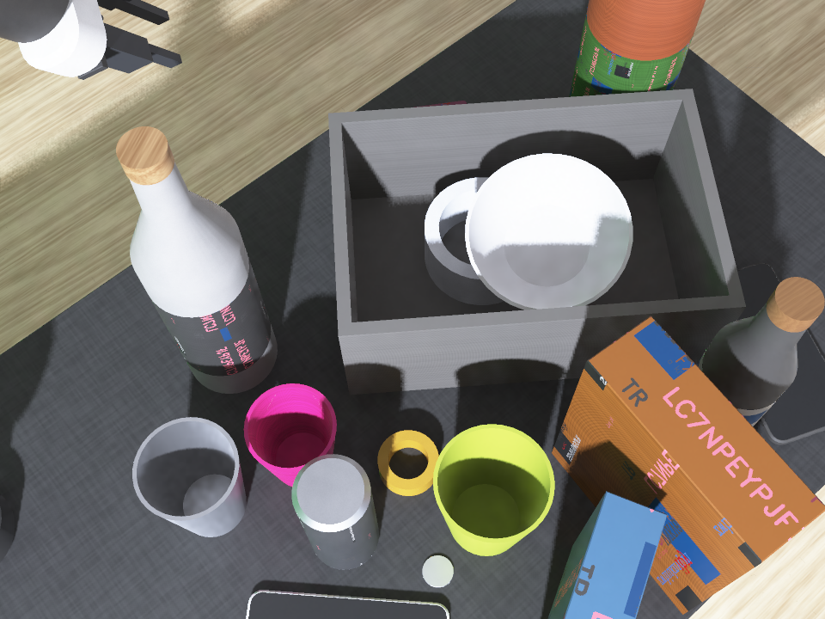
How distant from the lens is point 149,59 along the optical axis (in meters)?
0.639

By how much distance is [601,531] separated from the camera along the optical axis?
61.3 cm

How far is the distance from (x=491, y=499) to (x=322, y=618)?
0.522 feet

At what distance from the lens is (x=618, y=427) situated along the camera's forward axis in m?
0.644

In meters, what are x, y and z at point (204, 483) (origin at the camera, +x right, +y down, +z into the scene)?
(-0.167, 0.140, 0.789)

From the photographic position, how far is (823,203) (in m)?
0.901

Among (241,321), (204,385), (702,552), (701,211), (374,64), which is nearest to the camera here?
(702,552)

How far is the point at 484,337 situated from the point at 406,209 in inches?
8.09

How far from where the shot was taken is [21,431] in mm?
815

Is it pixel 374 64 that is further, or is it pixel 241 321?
pixel 374 64

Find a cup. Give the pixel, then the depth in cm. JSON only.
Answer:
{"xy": [492, 487], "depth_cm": 78.5}

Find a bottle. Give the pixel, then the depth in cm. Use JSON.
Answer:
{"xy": [763, 348], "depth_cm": 64.0}

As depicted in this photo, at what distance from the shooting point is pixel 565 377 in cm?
82.6

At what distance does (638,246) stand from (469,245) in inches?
7.28

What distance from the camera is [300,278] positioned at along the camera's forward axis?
87.4cm

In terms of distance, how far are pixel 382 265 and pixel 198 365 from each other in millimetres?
191

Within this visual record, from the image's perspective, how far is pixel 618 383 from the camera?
618mm

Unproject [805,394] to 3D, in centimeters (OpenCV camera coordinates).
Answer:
(32.4, 7.0, 81.2)

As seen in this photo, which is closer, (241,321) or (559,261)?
(241,321)
